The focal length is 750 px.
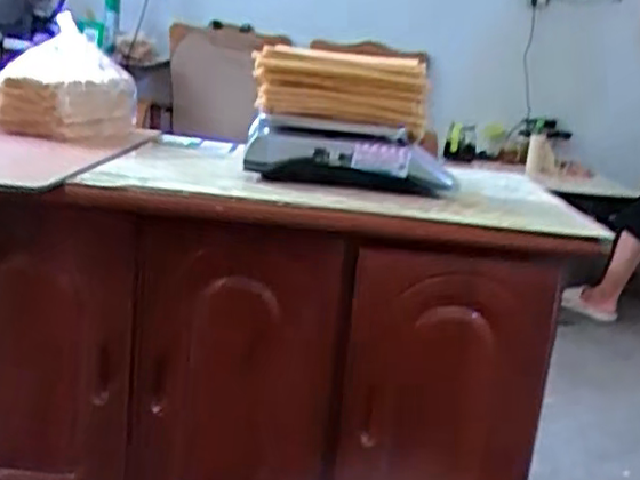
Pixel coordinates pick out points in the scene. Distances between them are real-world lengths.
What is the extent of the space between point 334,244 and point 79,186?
14.40 inches

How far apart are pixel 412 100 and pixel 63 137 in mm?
575

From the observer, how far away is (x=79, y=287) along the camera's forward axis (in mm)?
1079

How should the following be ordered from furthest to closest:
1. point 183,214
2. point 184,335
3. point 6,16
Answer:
point 6,16
point 184,335
point 183,214

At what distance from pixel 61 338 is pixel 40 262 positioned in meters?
0.13

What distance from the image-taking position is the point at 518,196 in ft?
4.33

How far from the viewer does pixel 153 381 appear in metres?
1.17

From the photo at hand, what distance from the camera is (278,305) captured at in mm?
1179

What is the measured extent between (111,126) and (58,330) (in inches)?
14.50

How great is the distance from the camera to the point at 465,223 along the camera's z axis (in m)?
1.07

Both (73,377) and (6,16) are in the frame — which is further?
(6,16)

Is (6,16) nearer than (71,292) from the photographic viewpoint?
No

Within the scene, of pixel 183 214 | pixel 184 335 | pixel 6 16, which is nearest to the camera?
pixel 183 214

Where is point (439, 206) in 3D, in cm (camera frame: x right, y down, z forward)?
(18.0, -5.1, 113.4)

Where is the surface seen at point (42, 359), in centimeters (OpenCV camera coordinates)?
(-41.0, 17.7, 112.7)

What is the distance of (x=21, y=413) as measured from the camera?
1153 millimetres

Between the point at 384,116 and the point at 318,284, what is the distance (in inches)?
11.30

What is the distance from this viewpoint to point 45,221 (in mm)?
1023

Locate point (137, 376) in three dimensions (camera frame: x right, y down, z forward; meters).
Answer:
(-0.279, 0.209, 1.163)

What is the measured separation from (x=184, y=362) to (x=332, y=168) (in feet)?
1.24

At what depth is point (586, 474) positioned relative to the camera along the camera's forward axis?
1859 millimetres

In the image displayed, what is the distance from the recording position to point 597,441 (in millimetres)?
1990
